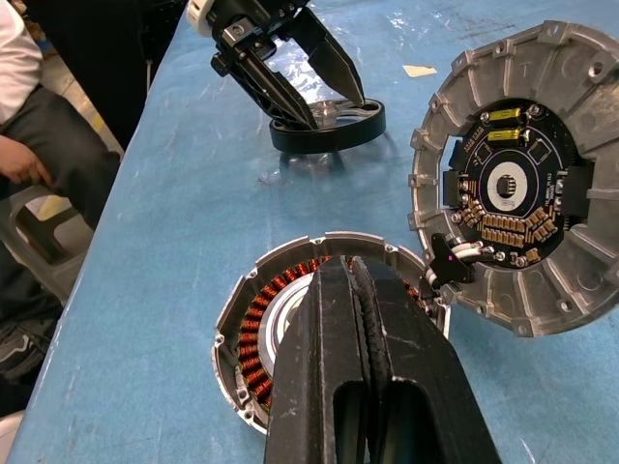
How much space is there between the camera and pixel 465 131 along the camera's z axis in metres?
0.134

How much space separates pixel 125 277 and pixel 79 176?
747 millimetres

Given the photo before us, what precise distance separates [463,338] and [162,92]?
40.8 centimetres

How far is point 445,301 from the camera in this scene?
5.64 inches

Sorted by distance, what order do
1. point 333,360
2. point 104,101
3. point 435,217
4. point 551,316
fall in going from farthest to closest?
point 104,101 → point 435,217 → point 551,316 → point 333,360

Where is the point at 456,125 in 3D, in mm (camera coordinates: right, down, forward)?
(53, -38, 133)

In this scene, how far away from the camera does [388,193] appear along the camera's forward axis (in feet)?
0.794

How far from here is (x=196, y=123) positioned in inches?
14.30

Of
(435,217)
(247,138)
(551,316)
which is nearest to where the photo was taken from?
(551,316)

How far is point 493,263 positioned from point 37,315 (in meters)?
1.032

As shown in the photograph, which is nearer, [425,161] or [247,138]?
[425,161]

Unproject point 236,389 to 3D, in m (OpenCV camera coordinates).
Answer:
(-0.026, 0.058, 0.141)

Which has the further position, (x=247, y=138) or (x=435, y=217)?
(x=247, y=138)

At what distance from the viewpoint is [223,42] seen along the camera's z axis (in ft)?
0.737

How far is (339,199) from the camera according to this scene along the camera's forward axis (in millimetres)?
248

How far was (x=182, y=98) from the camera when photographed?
0.408 metres

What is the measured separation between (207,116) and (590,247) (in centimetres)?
34.3

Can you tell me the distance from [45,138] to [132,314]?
842 millimetres

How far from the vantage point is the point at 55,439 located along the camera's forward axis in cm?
17.8

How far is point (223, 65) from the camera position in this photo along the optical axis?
23.4cm

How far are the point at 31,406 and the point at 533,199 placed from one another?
0.807 ft

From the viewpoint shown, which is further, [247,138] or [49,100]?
[49,100]

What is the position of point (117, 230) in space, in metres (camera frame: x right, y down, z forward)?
(-0.138, -0.003, 0.276)
